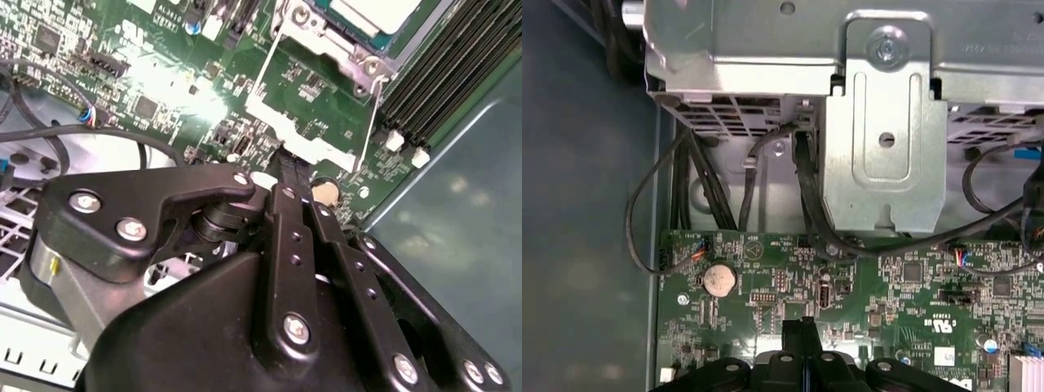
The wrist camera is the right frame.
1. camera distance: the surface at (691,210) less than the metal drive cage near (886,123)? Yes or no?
No.
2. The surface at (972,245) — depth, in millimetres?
207
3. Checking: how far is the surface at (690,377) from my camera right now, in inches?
3.5
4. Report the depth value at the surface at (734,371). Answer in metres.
0.093
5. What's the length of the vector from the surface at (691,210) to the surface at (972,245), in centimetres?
18.8
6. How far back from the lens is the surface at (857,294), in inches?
8.1
